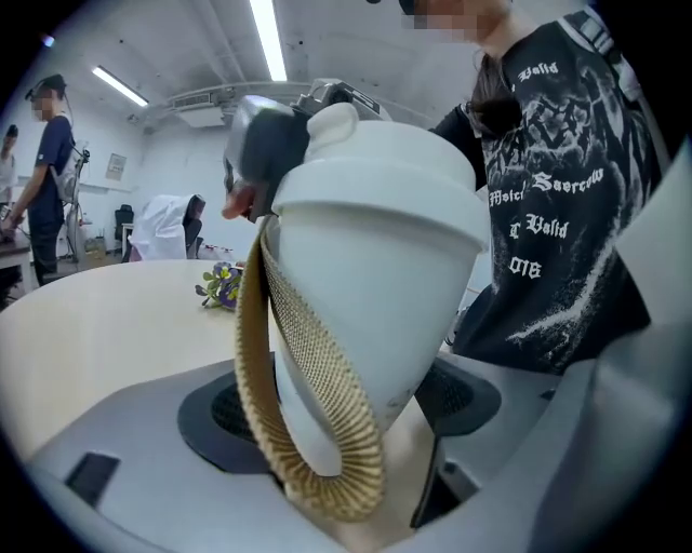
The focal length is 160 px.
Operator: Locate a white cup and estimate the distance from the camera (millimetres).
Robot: (373,293), 58 mm
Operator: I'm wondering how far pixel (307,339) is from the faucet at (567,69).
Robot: Not in view
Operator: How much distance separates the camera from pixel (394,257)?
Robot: 45 mm
